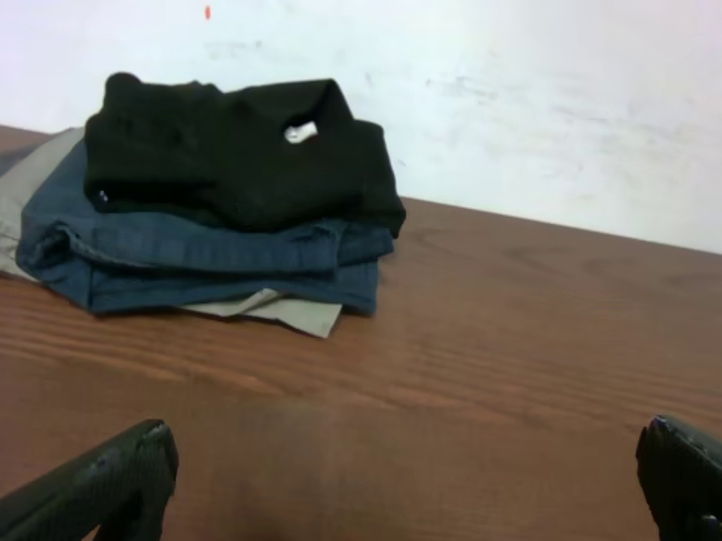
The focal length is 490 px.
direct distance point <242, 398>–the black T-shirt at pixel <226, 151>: 0.182 metres
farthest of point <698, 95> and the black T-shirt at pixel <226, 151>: Point <698, 95>
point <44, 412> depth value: 0.287 metres
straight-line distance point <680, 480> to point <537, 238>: 0.521 metres
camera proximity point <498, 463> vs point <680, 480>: Point <680, 480>
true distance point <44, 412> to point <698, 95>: 0.662 metres
